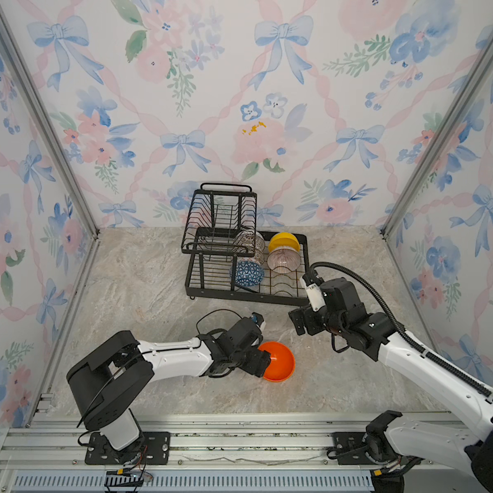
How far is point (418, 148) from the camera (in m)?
0.998
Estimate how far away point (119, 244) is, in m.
1.186
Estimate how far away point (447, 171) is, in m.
0.950
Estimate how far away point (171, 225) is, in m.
1.238
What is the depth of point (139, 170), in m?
1.058
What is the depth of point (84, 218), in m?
1.176
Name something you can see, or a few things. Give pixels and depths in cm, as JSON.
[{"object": "pink patterned bowl", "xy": [284, 259], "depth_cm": 109.8}, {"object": "yellow bowl", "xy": [282, 239], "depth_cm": 107.3}, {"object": "orange dotted patterned bowl", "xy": [254, 253], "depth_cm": 84.3}, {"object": "white red patterned bowl", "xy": [253, 244], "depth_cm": 84.6}, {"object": "blue patterned bowl", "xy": [249, 274], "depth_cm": 105.7}, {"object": "black wire dish rack", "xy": [229, 259], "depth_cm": 88.8}]
